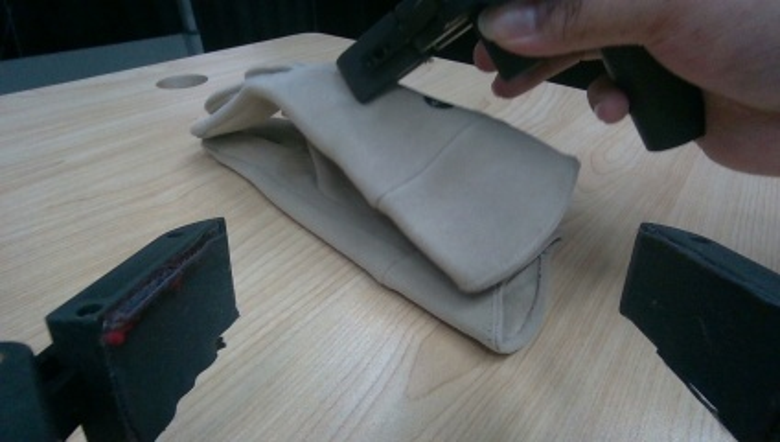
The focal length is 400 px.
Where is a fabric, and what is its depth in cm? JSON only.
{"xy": [414, 181], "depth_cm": 17.8}
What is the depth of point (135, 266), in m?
0.071
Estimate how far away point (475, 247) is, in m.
0.165
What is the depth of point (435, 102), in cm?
18.9
